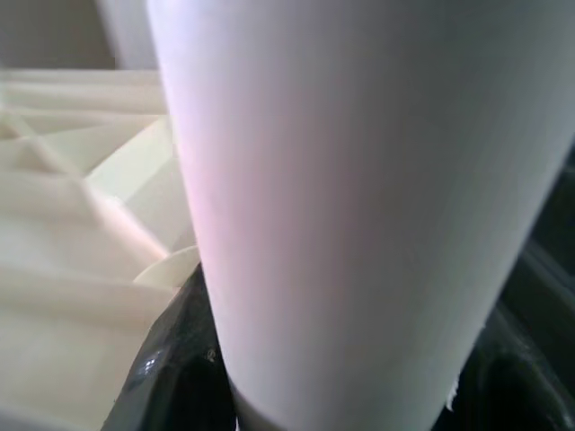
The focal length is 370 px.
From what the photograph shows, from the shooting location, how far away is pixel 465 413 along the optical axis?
0.062 meters

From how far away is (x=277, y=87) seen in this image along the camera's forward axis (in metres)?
0.040

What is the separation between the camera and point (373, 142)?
0.136 ft

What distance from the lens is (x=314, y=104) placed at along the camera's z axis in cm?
4.0

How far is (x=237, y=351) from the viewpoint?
57mm

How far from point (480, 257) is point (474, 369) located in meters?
0.024

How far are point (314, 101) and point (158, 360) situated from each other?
47 mm

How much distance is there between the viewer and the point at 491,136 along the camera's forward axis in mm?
42

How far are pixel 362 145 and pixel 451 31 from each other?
1.4 cm

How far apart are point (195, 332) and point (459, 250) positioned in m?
0.043

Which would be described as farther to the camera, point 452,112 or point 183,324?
point 183,324

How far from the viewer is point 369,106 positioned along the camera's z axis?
40 millimetres

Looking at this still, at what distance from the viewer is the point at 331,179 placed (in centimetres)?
4.4

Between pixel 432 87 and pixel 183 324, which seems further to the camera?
pixel 183 324

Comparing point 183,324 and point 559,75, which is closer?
point 559,75

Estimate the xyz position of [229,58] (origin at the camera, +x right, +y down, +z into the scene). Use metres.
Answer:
(-0.006, -0.017, 0.040)

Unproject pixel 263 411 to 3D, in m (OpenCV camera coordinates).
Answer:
(-0.004, 0.033, 0.059)

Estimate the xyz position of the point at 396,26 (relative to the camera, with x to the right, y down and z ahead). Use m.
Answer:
(0.011, -0.018, 0.036)

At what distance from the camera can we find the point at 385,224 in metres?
0.046
